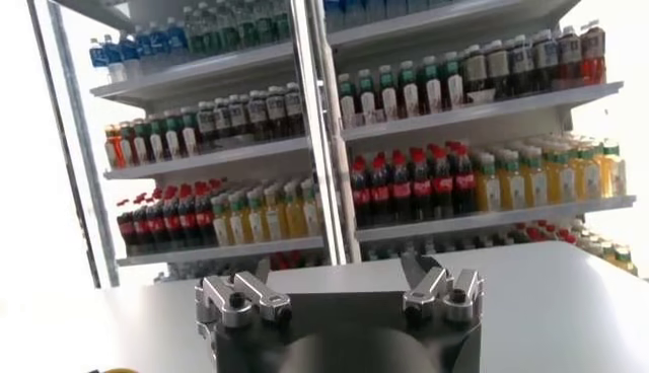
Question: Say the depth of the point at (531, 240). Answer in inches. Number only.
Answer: 44.2

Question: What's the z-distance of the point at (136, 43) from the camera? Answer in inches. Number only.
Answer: 51.8

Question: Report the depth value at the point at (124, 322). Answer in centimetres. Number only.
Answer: 56.9

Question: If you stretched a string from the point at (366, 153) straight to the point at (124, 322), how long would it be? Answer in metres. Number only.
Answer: 1.091

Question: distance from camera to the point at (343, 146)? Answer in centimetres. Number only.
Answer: 117.6

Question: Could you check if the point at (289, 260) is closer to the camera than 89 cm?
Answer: No.

